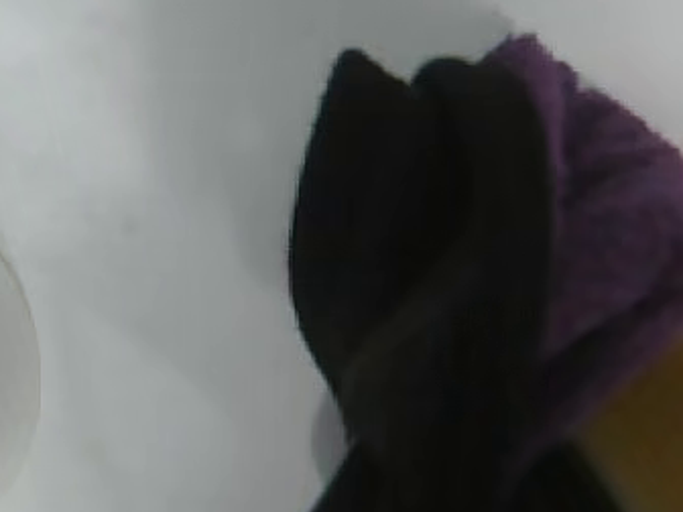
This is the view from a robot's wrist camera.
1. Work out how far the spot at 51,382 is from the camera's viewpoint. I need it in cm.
Approx. 17.4 centimetres
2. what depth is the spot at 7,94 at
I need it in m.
Approx. 0.176 metres
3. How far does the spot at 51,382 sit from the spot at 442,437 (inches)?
Approx. 3.6 inches
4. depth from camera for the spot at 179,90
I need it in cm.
Approx. 16.2 centimetres
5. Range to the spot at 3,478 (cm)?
Approx. 17.5 centimetres
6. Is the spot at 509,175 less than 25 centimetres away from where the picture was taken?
Yes
